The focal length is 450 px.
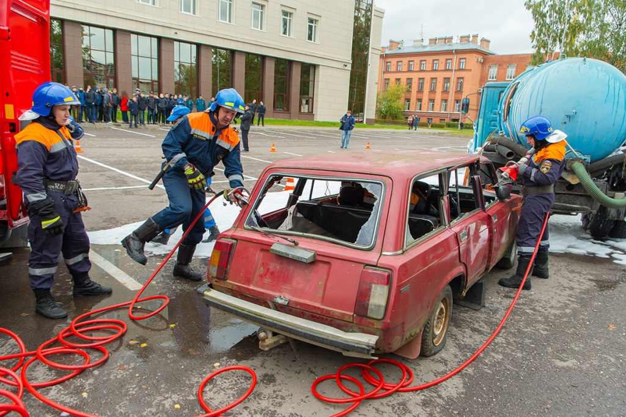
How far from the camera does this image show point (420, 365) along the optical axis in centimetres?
338

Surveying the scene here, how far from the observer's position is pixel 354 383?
10.3ft

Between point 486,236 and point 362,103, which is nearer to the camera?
point 486,236

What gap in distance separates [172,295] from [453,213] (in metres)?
2.88

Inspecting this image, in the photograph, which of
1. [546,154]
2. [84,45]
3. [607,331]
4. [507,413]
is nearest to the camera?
[507,413]

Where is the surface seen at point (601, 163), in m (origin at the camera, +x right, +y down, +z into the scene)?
(4.08, -0.64, 6.41)

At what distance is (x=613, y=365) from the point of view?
11.5 feet

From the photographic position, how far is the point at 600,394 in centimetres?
312

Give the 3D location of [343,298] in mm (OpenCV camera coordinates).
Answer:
(196, 570, 2881)

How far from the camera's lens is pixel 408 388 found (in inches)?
119

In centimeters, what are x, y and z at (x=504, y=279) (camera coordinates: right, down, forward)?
(216, 80, 512)

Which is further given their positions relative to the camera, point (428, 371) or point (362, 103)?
point (362, 103)

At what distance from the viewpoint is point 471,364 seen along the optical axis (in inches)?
136

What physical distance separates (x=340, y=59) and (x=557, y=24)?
16761 millimetres

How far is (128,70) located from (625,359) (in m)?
29.6

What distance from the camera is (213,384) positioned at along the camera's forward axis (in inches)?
120

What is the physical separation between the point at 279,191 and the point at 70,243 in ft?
18.7

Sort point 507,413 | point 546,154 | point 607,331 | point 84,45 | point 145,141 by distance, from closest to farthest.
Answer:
1. point 507,413
2. point 607,331
3. point 546,154
4. point 145,141
5. point 84,45

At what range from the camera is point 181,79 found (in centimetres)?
3084

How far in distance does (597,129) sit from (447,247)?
428 cm

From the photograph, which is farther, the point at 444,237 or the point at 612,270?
the point at 612,270

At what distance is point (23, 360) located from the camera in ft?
10.5

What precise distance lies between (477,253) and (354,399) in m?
1.85
